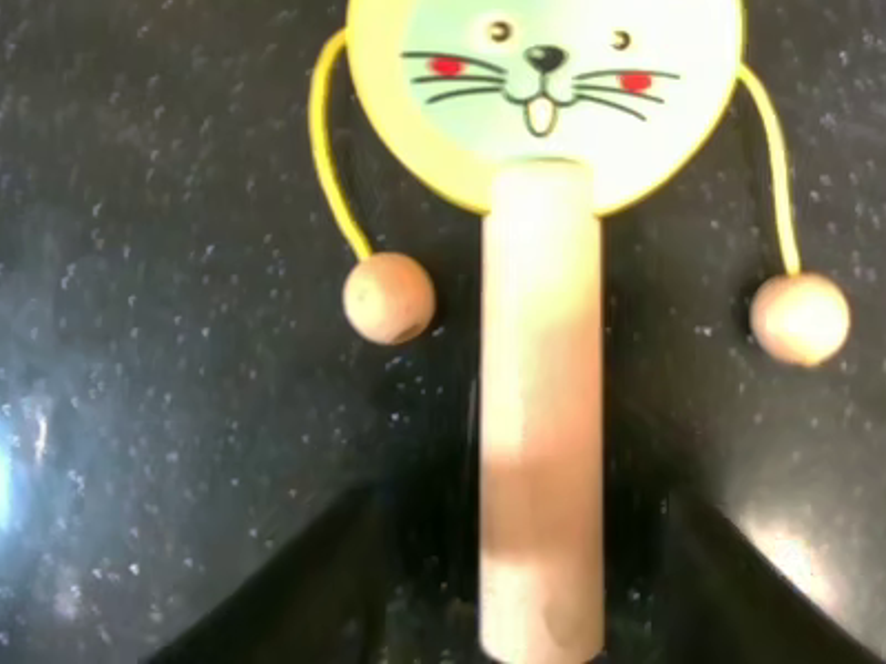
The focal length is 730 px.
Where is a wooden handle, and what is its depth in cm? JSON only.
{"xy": [543, 377], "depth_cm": 8.2}
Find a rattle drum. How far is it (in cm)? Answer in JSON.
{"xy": [545, 56], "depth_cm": 8.2}
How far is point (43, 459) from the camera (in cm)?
10.3
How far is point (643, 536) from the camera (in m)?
0.100
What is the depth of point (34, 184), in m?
0.105
